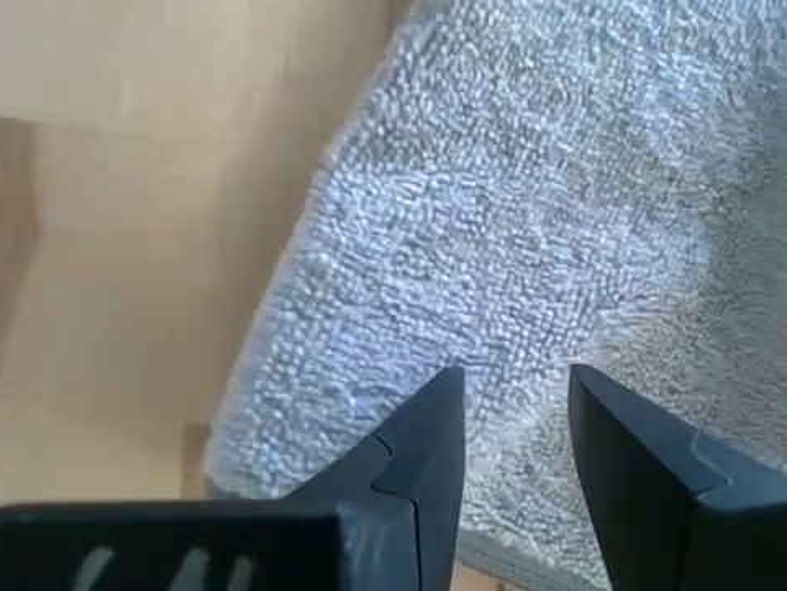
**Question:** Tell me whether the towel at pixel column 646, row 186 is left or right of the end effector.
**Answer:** Confirmed: right.

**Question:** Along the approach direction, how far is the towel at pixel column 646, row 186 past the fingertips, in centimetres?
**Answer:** About 4.6cm, forward only.

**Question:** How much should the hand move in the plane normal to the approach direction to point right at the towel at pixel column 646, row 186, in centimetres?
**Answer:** It's 3.6cm to the right and 3.4cm up.

